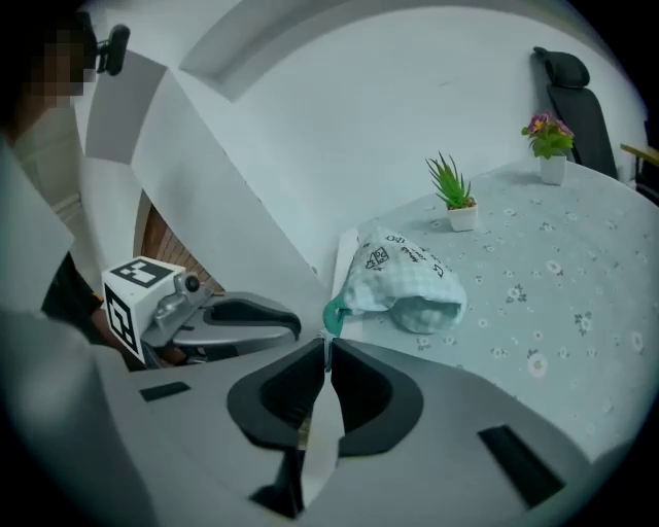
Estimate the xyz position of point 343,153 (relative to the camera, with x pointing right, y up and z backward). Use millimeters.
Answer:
(41, 313, -397)

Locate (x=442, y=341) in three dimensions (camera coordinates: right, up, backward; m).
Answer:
(0.122, -0.086, -0.136)

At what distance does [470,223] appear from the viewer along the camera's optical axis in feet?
0.68

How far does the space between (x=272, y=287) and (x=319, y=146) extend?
46.6cm

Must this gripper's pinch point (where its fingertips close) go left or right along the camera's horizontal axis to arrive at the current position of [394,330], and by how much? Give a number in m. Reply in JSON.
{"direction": "right", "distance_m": 0.089}

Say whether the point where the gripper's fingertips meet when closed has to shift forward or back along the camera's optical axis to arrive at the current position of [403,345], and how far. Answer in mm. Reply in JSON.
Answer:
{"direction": "forward", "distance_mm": 50}

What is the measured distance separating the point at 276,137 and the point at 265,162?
0.303 ft

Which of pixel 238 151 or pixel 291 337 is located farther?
pixel 238 151

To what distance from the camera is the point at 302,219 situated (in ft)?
1.53

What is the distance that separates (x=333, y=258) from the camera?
56.1cm

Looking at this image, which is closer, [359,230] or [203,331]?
[203,331]

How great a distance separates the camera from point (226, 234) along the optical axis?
1.307 feet

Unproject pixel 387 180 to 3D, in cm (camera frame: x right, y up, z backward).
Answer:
(17.4, 24.4, -41.9)

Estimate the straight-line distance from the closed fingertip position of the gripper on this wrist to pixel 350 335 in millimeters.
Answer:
119

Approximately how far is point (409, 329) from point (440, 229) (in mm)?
216

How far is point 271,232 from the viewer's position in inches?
14.75

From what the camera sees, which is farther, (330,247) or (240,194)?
(330,247)

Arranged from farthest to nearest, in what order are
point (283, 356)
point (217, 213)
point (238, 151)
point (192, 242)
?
point (192, 242) → point (217, 213) → point (238, 151) → point (283, 356)

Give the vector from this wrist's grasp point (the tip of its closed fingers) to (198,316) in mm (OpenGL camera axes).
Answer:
(-117, 1, -11)

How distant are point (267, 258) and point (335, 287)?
234mm

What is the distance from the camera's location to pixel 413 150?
0.36 meters

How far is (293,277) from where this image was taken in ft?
1.50

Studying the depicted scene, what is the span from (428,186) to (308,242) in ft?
1.34

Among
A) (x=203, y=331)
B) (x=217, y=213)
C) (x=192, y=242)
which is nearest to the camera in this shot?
(x=203, y=331)

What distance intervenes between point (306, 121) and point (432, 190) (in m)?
0.43

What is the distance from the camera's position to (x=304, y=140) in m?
0.39

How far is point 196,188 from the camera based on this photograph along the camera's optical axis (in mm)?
324
